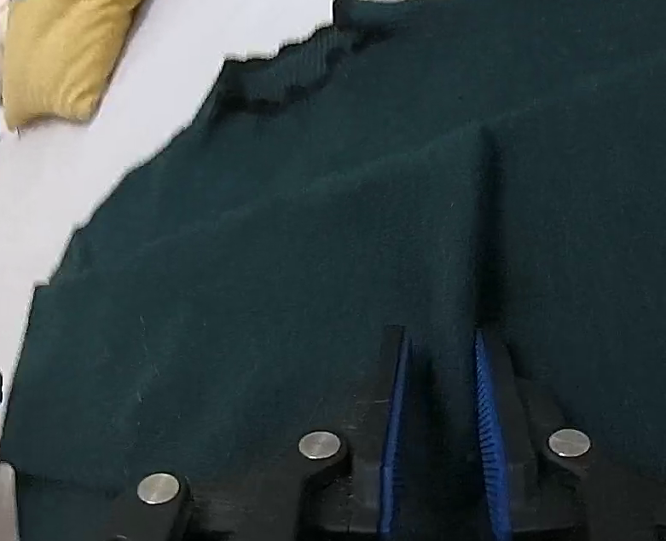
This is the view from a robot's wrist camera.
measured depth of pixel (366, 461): 8cm
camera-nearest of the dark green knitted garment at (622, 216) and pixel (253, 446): the dark green knitted garment at (622, 216)
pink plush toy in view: no
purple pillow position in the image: purple pillow not visible
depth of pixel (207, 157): 27cm
